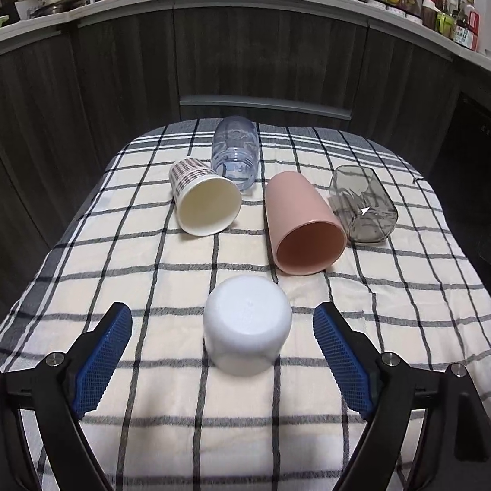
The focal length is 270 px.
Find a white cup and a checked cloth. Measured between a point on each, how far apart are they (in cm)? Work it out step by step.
White cup: pixel (247, 324), depth ≈ 16.5 cm
Checked cloth: pixel (182, 417), depth ≈ 17.2 cm
Difference in the image plane ≈ 9.9 cm
Depth difference = 17.2 − 16.5 = 0.7 cm
Straight-line distance = √(difference in the image plane² + depth difference²) = √(9.9² + 0.7²) = 9.9 cm
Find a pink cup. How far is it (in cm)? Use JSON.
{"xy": [301, 223], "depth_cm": 22.6}
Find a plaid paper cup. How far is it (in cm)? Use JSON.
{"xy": [204, 199], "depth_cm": 28.2}
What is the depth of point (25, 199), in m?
0.63
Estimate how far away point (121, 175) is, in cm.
39.8
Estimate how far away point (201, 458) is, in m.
0.15
